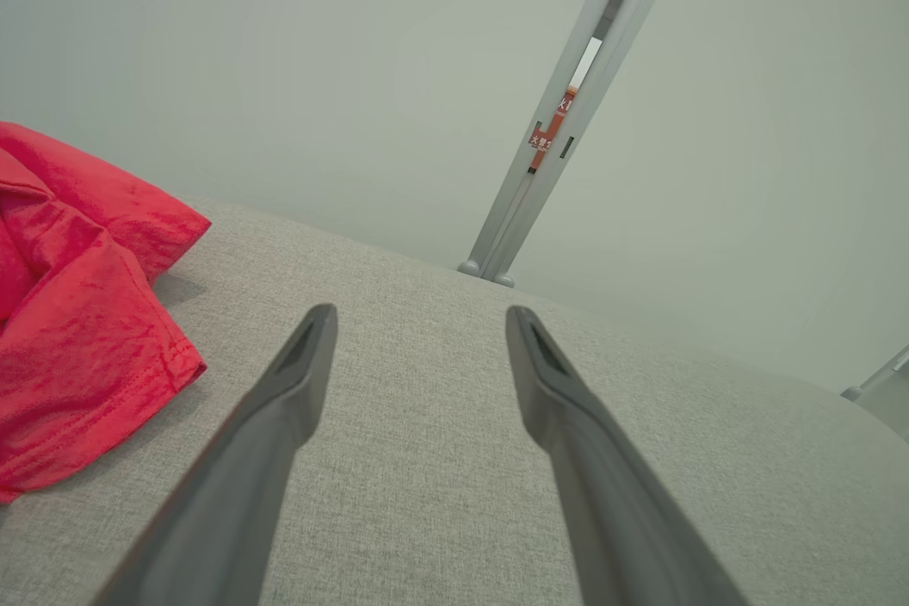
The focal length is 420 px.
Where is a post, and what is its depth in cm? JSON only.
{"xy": [519, 216], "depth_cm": 71.9}
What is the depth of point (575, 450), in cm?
7.1
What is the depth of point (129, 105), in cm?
63.6
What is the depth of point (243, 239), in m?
0.365
